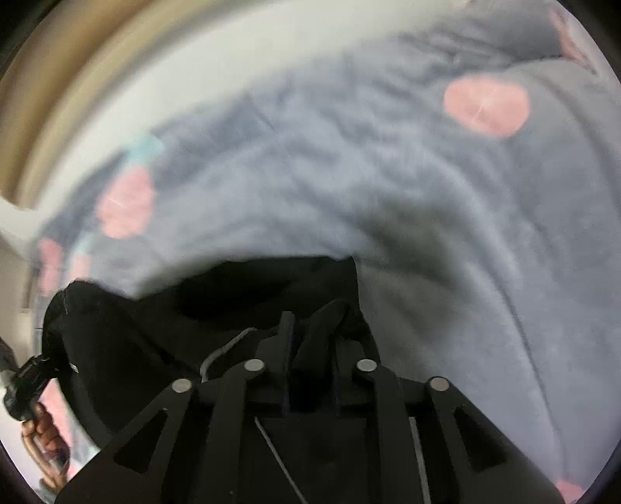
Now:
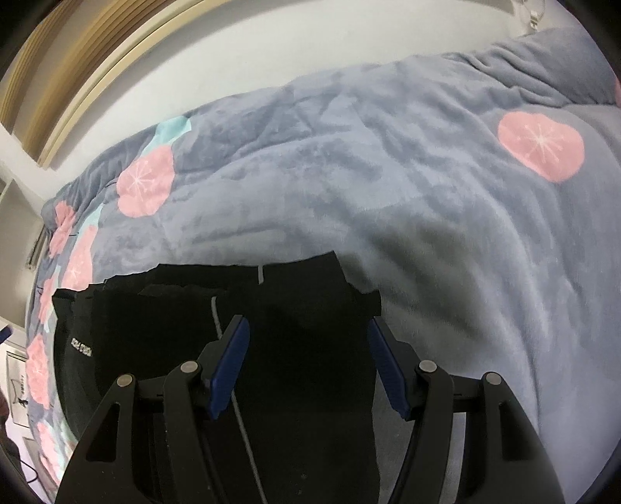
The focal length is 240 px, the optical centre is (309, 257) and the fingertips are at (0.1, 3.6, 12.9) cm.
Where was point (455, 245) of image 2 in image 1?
[414, 209]
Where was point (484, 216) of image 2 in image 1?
[438, 179]
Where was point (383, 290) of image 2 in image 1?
[356, 256]
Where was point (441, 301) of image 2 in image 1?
[410, 257]
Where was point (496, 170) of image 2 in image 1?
[445, 136]
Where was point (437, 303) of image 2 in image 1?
[407, 260]
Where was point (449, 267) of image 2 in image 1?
[412, 228]
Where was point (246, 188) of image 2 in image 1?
[221, 191]
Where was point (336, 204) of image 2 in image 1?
[304, 191]
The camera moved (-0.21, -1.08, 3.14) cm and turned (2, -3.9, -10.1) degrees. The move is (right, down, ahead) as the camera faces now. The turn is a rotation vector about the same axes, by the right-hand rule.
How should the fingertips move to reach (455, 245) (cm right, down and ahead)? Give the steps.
Match in image 1: (414, 209)
Lens distortion: too large to triangulate
Depth ~ 19.0 cm
Right of the camera ~ 13.3 cm
Down from the camera ~ -1.1 cm
From the fingertips = (right, down, depth) - fingertips = (13.3, -1.1, 19.0) - (0.1, 3.6, 12.9) = (13.2, -4.7, 6.1) cm
Between the fingers? no
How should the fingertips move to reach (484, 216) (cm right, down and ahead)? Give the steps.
Match in image 1: (438, 179)
Lens distortion: too large to triangulate
Depth ~ 18.4 cm
Right of the camera ~ 16.9 cm
Down from the camera ~ -4.0 cm
From the fingertips = (right, down, depth) - fingertips = (16.9, -4.0, 18.4) - (0.1, 3.6, 12.9) = (16.8, -7.6, 5.5) cm
Between the fingers? no
